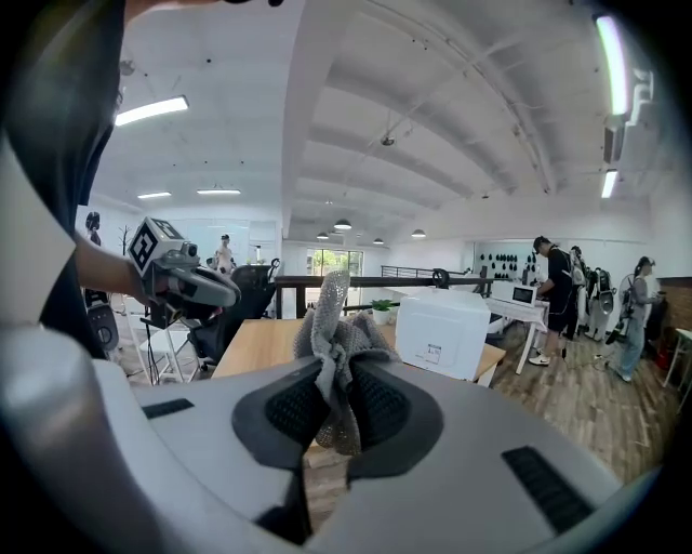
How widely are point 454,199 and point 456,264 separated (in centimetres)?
232.4

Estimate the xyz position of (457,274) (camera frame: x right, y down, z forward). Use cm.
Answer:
(396.7, -2.4, 511.0)

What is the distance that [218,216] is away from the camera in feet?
14.409

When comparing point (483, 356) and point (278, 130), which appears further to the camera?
point (278, 130)

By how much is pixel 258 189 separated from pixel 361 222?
408.3 cm

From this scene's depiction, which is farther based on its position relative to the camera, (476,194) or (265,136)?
(476,194)

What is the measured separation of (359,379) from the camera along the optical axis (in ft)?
0.282

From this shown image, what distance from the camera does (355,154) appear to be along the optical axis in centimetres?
334.9

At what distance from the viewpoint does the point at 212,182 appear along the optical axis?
3.851m

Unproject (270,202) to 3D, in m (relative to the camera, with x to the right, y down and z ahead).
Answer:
(-2.440, -2.373, 4.879)

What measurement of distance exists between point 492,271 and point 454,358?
5996mm

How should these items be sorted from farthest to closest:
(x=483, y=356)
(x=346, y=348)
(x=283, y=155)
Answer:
(x=283, y=155) → (x=483, y=356) → (x=346, y=348)

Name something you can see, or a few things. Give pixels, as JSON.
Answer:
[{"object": "grey mesh cloth", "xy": [334, 335]}]

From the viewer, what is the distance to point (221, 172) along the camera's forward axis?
143.03 inches

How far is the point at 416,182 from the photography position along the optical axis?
427.6 centimetres

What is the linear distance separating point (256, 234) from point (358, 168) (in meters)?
3.754

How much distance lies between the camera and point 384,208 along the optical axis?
19.341ft

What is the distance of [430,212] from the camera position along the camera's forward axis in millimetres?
5795
